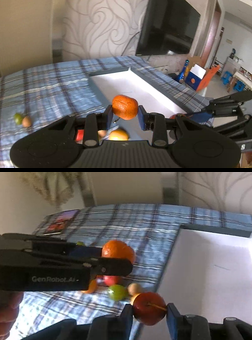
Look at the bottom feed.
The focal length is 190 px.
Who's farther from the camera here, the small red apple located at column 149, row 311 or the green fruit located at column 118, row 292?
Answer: The green fruit
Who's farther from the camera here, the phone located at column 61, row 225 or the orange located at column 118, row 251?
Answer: The phone
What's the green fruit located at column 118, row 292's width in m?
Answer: ~0.030 m
